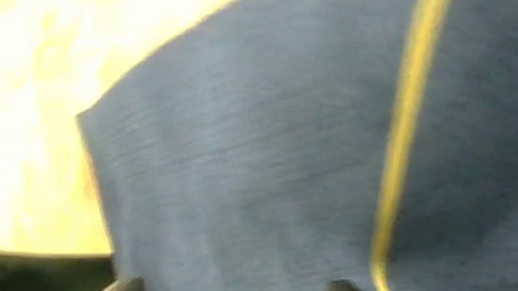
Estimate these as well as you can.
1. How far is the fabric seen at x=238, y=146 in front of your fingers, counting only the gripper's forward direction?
About 1.5 inches along the axis.
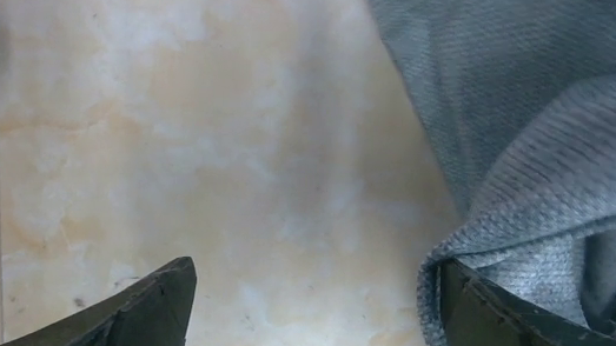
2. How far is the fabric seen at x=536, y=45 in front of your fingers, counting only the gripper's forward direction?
About 4.6 inches along the axis.
